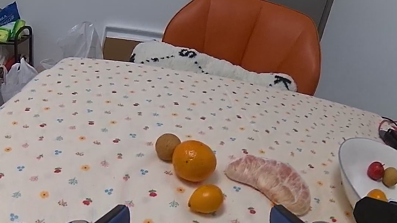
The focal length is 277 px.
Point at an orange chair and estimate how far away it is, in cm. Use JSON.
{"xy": [242, 38], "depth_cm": 80.9}
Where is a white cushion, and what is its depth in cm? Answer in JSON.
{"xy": [215, 66], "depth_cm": 74.0}
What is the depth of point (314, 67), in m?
0.698
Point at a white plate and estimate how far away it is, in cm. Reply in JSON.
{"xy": [351, 156], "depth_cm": 31.1}
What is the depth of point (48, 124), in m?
0.273
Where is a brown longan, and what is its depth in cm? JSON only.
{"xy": [168, 147], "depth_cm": 26.1}
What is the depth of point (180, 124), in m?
0.333
